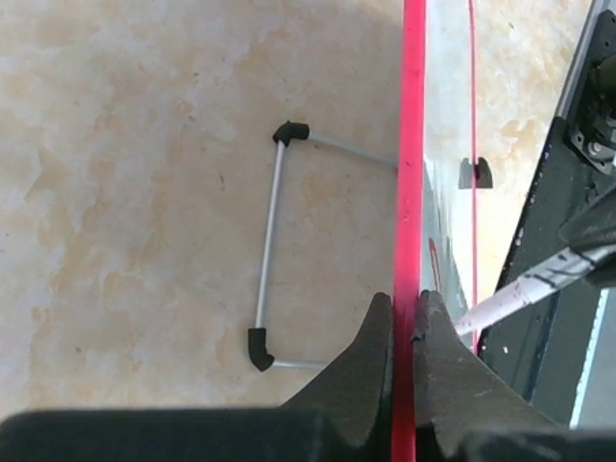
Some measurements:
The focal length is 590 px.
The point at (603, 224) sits 6.7in from the camera.
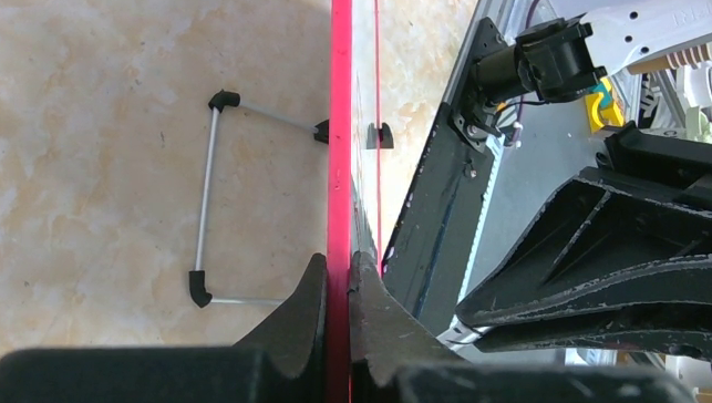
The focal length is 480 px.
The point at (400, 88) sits 20.4in from the camera.
